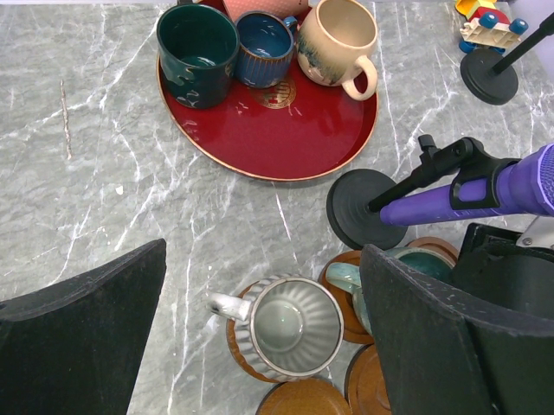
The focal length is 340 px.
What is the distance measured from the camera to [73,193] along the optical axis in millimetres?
369

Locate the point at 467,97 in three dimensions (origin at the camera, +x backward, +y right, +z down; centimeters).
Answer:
(-57.0, 32.6, -19.1)

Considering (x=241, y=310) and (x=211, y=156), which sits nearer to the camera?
(x=241, y=310)

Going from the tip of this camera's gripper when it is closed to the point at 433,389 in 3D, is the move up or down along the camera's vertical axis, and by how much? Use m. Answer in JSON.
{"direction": "down", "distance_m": 0.025}

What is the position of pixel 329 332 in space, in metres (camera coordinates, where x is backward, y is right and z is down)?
(-0.329, 0.052, 0.120)

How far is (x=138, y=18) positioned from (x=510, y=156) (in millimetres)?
606

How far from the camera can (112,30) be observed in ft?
1.456

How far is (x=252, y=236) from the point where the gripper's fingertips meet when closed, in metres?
0.256

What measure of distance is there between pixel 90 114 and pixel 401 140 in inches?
16.60

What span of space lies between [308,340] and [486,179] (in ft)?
0.760

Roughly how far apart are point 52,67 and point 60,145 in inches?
4.20

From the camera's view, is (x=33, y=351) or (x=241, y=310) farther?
(x=241, y=310)

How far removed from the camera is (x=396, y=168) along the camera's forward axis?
487mm

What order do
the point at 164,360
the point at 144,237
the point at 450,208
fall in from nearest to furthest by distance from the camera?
the point at 450,208, the point at 164,360, the point at 144,237

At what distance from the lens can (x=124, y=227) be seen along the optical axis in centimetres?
37.1

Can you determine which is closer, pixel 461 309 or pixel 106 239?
pixel 461 309

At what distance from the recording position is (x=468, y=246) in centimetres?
27.3

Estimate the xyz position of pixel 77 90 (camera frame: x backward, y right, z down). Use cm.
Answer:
(-40.7, -24.1, -14.5)

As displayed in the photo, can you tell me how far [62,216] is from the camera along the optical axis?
0.360 meters

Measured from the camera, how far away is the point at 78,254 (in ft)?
1.154

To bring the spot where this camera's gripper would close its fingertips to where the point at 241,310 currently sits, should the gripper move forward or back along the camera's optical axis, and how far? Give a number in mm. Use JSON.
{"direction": "forward", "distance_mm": 149}

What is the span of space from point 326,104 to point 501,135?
0.315 metres

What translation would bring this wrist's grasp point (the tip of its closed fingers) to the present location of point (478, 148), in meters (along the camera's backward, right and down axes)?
(-0.118, 0.167, -0.067)

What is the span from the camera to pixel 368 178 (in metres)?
0.448

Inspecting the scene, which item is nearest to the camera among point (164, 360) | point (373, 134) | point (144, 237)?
point (164, 360)

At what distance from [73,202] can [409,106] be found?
1.598 ft

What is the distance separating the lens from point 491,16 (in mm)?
552
